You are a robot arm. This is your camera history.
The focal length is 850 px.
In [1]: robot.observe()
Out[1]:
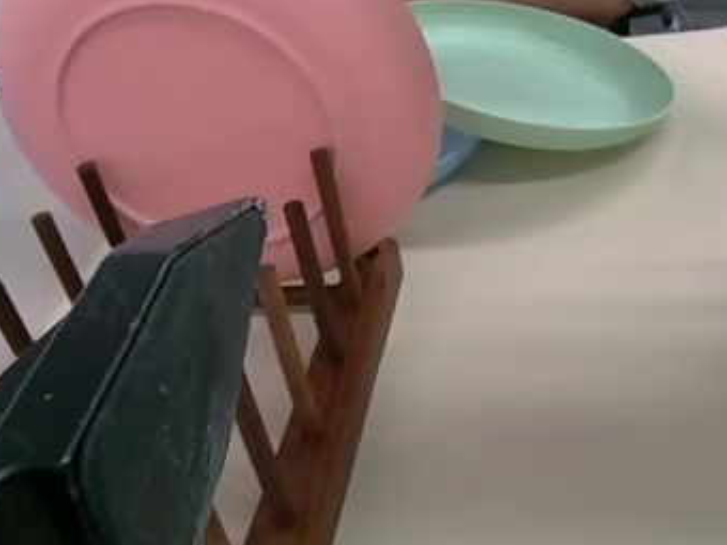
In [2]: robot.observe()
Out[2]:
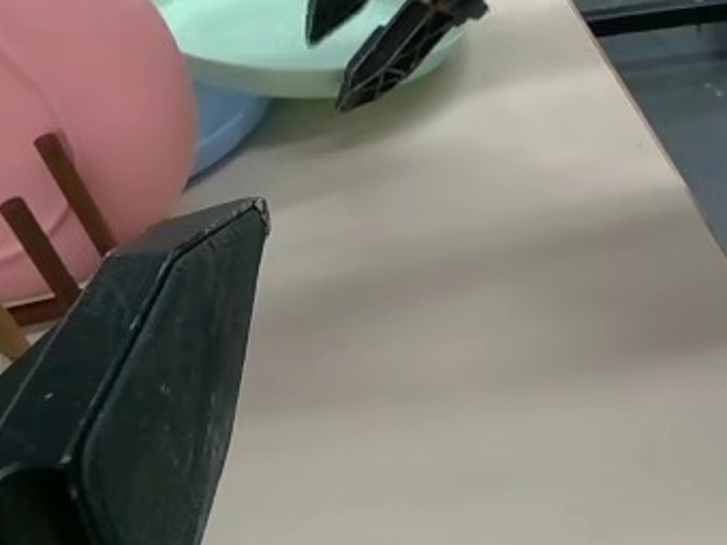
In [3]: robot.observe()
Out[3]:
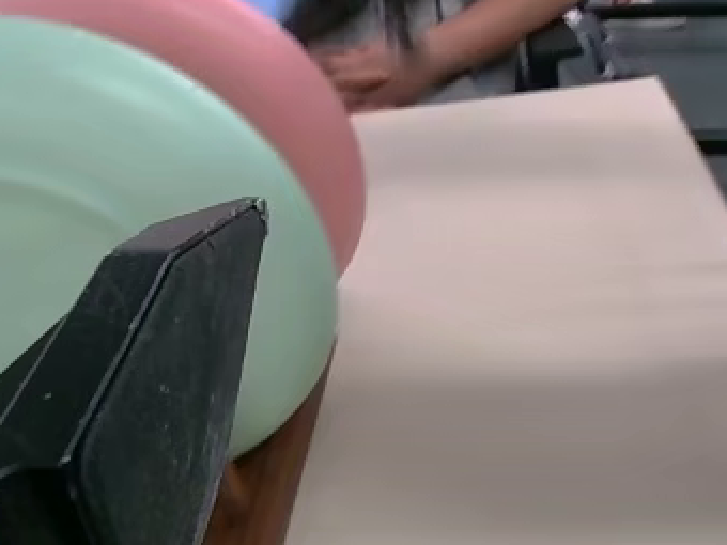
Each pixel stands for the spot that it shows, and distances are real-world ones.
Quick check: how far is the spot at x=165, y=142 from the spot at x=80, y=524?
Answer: ~7.9 inches.
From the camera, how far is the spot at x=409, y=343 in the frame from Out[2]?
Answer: ~12.7 inches.
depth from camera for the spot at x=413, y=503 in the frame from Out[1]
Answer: ~12.4 inches.
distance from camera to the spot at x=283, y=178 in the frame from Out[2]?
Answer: ~17.0 inches.
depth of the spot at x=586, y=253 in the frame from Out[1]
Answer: ~16.2 inches.
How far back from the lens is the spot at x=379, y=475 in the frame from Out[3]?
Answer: ~13.6 inches.
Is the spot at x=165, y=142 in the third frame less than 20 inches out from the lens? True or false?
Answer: True.
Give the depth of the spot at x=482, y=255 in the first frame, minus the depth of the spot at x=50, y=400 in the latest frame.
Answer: 14.1 inches.
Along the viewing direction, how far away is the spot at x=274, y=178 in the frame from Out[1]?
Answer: ~14.9 inches.
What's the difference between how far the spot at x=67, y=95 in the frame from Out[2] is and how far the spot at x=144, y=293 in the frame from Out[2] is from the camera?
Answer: ~9.4 inches.
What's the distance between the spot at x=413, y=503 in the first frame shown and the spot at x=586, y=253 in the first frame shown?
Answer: ~6.4 inches.
